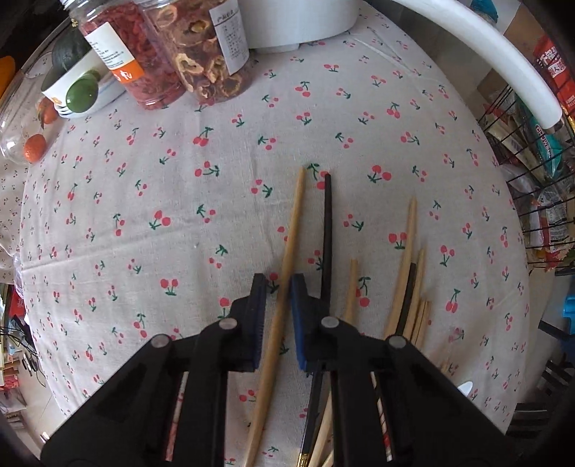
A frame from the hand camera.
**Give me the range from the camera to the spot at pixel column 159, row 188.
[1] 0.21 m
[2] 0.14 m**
[2]

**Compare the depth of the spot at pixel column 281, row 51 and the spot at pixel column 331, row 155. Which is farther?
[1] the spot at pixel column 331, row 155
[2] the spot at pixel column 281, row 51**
[2]

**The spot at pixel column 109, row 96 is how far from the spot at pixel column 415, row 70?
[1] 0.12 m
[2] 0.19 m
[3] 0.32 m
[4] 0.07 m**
[3]

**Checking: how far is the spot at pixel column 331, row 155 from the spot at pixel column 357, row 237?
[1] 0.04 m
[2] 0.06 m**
[2]

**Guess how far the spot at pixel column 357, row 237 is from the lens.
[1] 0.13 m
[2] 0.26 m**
[1]

